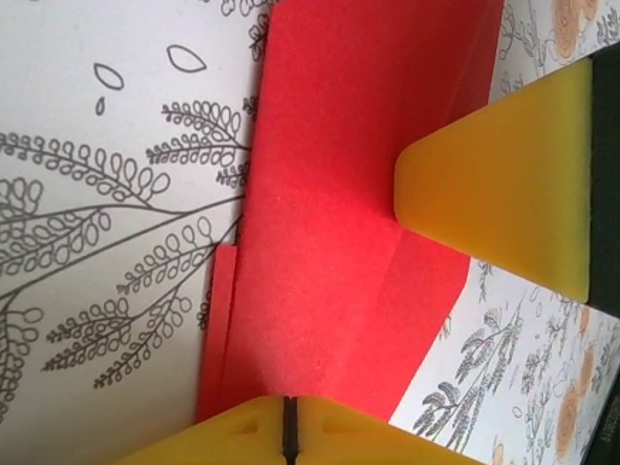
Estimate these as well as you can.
Using depth, how far is the creased red paper sheet at pixel (349, 162) from the point at (77, 141)? (in millimetres)
Answer:
roughly 50 millimeters
Using depth, how far is the point at (80, 138) from the point at (159, 268)? (in millimetres)
Answer:
roughly 22 millimeters
Using depth, how far is the point at (457, 39) from the point at (582, 168)? (in millimetres)
Answer:
roughly 49 millimeters
Using depth, how far is the point at (570, 253) from the point at (538, 238)? (in millimetres)
Answer:
roughly 5 millimeters
How much depth separates the point at (159, 268) from the point at (457, 39)? (in millimetres)
Answer:
roughly 40 millimeters
